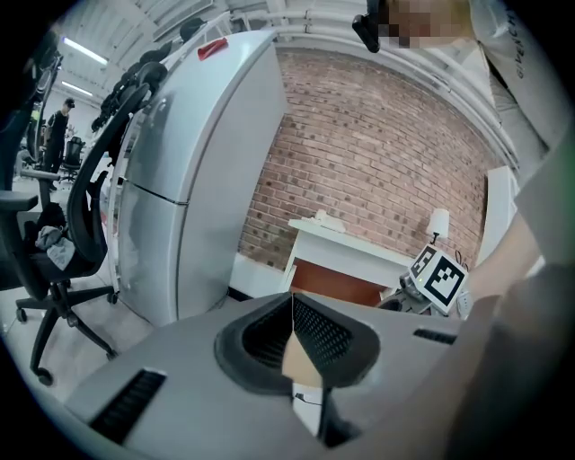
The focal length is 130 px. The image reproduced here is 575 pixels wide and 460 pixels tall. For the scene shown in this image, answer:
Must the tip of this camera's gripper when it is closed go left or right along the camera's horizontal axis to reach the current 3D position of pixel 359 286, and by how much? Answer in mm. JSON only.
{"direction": "right", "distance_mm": 207}

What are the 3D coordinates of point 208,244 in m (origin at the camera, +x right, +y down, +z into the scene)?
(-0.368, 0.075, 0.563)

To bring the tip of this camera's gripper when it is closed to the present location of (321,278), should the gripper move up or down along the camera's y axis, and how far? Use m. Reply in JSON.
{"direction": "down", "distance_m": 0.101}

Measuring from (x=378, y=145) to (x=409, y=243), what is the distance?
723 millimetres

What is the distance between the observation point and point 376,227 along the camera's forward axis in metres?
0.818

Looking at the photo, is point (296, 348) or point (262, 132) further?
point (262, 132)

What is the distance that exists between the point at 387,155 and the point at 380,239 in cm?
59.2

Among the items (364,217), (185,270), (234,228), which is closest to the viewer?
(185,270)

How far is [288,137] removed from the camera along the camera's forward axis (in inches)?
33.60

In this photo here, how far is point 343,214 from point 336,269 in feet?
1.925

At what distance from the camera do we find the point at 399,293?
0.197 metres

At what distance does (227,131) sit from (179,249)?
45.7cm

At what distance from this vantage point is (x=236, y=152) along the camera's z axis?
52.3cm

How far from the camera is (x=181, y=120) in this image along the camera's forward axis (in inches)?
12.12

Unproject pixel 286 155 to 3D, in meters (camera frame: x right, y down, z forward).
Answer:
(-0.026, -0.498, 0.867)

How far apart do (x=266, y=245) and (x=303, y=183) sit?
48.8 cm

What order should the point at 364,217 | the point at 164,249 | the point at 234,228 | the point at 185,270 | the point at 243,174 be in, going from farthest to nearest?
the point at 364,217 → the point at 234,228 → the point at 243,174 → the point at 185,270 → the point at 164,249

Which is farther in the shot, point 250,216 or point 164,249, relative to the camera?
point 250,216

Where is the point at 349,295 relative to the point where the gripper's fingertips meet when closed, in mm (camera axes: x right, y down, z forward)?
(186, 167, 292)

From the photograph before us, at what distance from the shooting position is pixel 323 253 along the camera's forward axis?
1.122 feet

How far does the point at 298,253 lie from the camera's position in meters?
0.354

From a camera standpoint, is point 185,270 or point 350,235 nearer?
point 185,270

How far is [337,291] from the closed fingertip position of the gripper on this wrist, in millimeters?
364

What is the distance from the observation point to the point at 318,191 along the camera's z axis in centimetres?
85.6

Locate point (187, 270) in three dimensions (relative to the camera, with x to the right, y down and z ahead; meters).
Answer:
(-0.410, 0.170, 0.456)

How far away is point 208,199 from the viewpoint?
47.2cm

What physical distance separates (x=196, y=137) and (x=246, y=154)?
318mm
